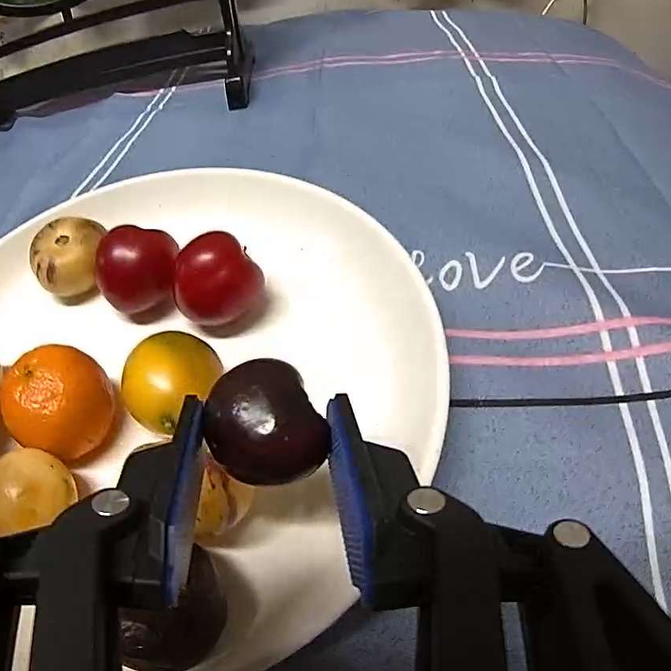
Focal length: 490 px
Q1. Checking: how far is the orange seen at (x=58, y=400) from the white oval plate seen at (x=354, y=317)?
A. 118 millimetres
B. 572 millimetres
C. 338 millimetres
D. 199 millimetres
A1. A

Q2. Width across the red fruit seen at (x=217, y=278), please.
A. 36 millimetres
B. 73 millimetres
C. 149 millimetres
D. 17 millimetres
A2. A

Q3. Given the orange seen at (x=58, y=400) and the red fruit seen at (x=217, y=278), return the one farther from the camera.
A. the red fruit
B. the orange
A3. A

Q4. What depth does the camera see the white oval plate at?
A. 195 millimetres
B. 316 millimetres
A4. A

